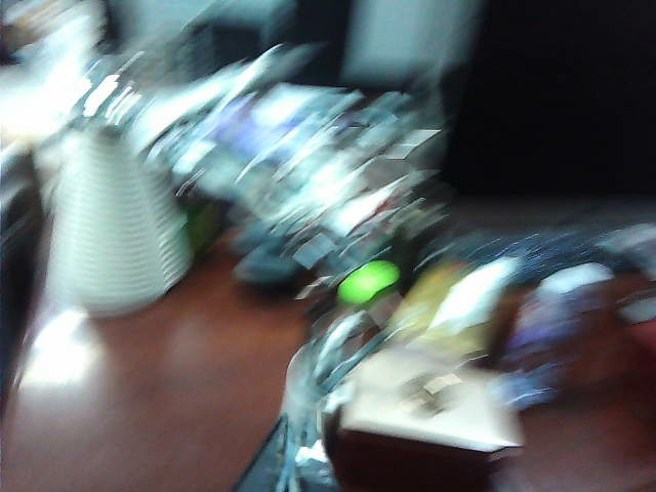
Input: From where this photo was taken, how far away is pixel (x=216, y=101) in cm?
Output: Maybe 79.5 cm.
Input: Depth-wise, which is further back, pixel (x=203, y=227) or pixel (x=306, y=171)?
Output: Pixel (x=306, y=171) is deeper.
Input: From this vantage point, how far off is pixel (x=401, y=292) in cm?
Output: About 75.6 cm from the camera.
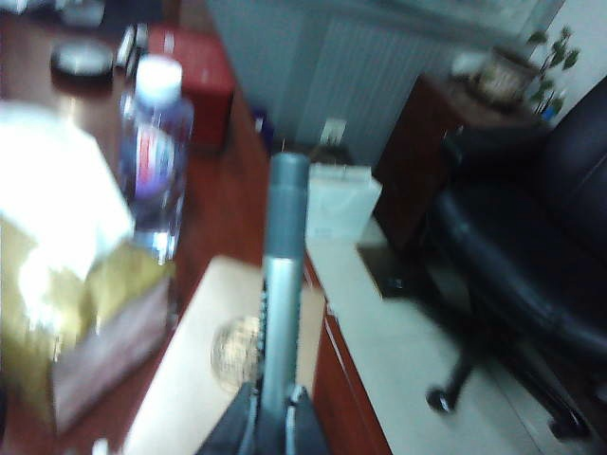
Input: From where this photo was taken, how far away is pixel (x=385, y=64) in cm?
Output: Maybe 152.4 cm.
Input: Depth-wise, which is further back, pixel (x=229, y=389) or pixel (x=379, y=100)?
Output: Pixel (x=379, y=100) is deeper.
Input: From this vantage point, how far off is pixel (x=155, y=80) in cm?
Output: About 32.2 cm from the camera.
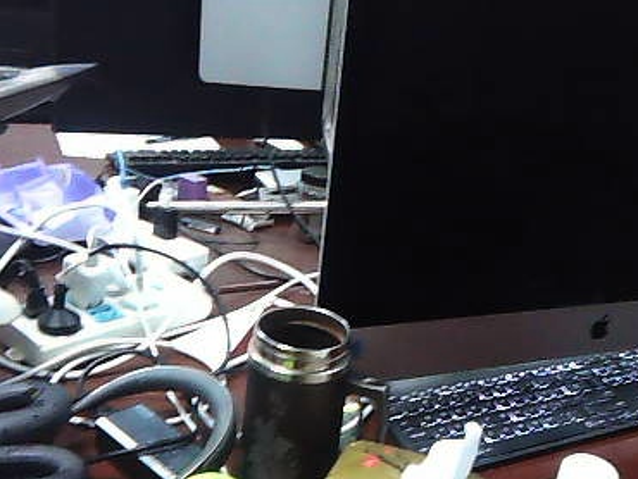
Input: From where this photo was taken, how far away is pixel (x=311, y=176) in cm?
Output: Maybe 129.6 cm.
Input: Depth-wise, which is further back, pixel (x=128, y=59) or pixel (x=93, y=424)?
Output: Pixel (x=128, y=59) is deeper.
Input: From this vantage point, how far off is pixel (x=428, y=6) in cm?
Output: About 59.9 cm from the camera.
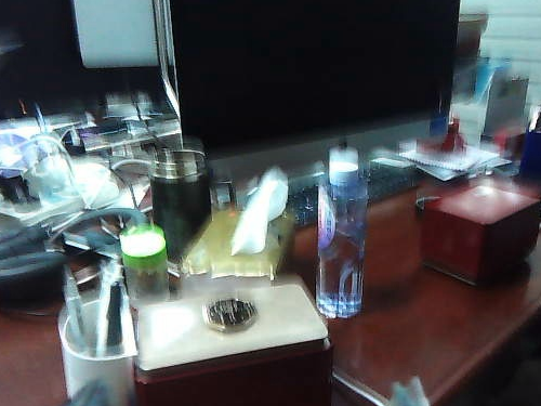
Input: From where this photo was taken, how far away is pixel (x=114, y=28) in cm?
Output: Maybe 114.8 cm.
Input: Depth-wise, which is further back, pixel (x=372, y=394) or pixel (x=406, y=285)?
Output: Pixel (x=406, y=285) is deeper.
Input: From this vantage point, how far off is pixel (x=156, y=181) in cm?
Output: About 67.4 cm from the camera.
